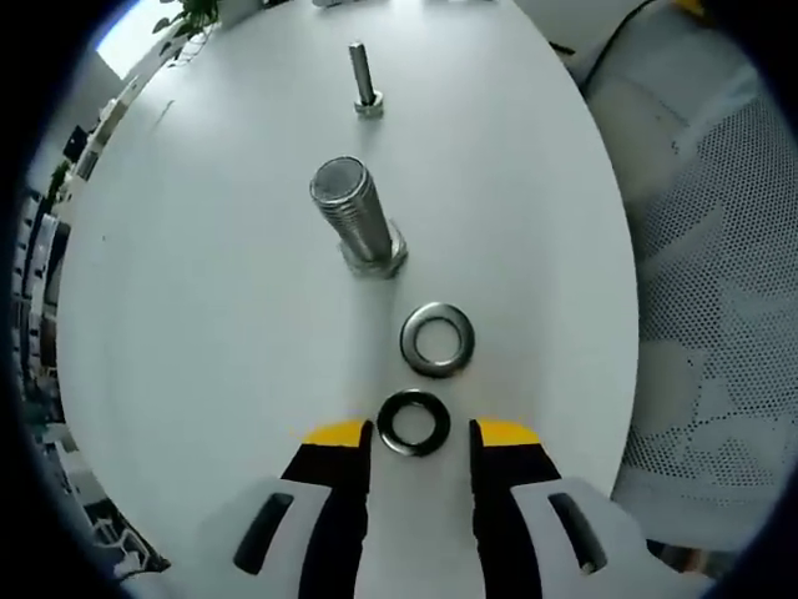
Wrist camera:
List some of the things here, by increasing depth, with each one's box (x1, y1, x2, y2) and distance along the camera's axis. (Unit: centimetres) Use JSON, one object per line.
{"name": "silver metal bolt", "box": [309, 156, 406, 278], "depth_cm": 7.0}
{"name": "black ring washer", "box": [377, 389, 451, 457], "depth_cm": 12.5}
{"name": "silver metal washer", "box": [400, 302, 475, 378], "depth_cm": 13.4}

